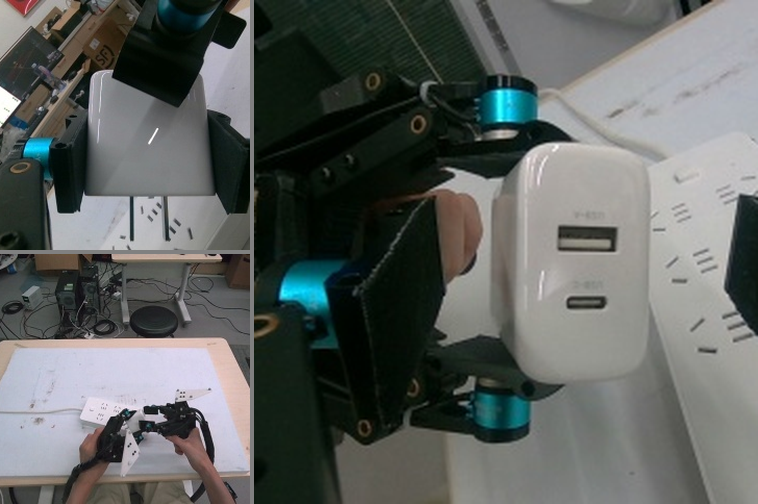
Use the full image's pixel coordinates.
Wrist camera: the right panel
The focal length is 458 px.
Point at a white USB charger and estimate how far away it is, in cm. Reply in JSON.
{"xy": [574, 261], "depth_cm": 8.3}
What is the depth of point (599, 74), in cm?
56.9
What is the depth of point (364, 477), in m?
0.245
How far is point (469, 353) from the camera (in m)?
0.120
